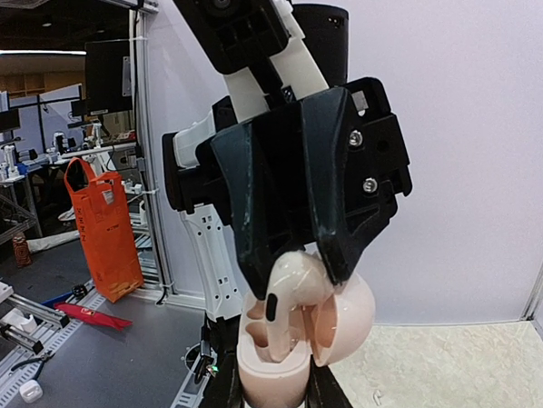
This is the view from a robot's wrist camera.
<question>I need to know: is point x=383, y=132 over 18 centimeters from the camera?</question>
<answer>No</answer>
